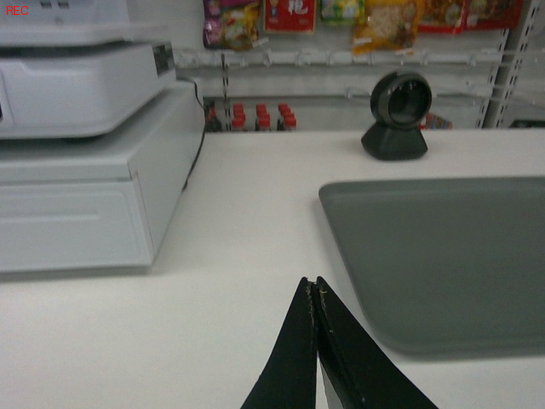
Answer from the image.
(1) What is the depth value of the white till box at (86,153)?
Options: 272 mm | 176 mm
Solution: 272 mm
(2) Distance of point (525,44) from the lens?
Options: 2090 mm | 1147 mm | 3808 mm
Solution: 1147 mm
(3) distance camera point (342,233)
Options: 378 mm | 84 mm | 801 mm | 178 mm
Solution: 378 mm
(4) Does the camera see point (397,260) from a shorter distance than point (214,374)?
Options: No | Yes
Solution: No
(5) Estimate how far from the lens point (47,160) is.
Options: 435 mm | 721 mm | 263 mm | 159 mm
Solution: 263 mm
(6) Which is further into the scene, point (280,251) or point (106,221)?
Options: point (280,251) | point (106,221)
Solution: point (280,251)
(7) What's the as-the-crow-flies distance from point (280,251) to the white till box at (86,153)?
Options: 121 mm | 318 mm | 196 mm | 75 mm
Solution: 196 mm
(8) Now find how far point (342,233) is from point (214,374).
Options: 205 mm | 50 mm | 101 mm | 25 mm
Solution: 205 mm
